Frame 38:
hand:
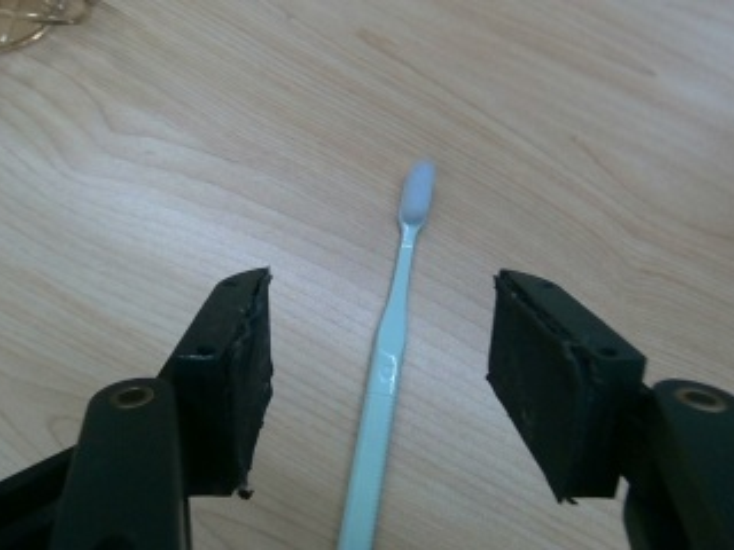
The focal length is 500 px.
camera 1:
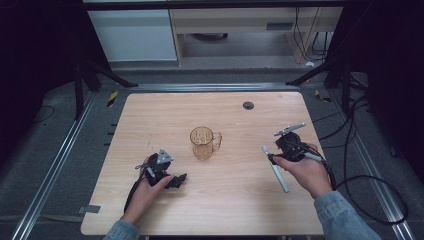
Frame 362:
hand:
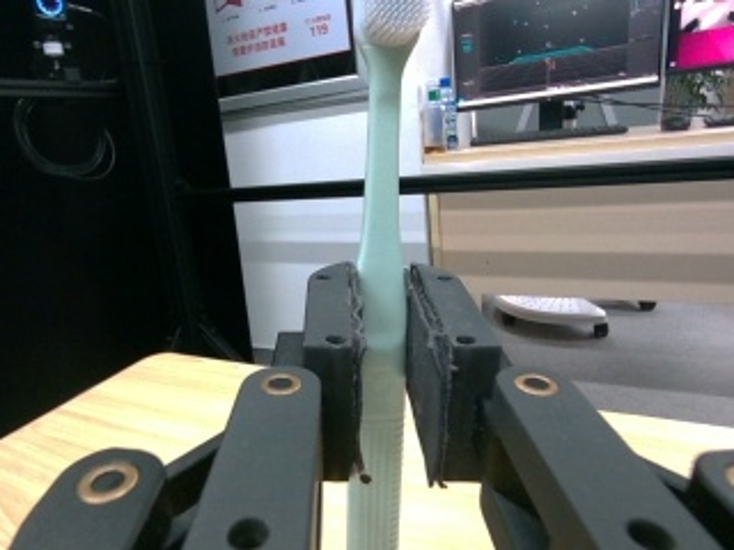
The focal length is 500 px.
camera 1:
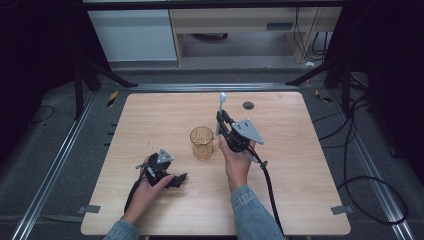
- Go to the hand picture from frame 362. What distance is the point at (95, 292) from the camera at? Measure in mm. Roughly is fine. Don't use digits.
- one thousand three hundred ninety millimetres
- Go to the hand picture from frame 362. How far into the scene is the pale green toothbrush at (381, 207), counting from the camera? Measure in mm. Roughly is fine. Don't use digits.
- one hundred six millimetres
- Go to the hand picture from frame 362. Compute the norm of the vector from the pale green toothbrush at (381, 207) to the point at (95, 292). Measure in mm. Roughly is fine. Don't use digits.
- one thousand five hundred seven millimetres
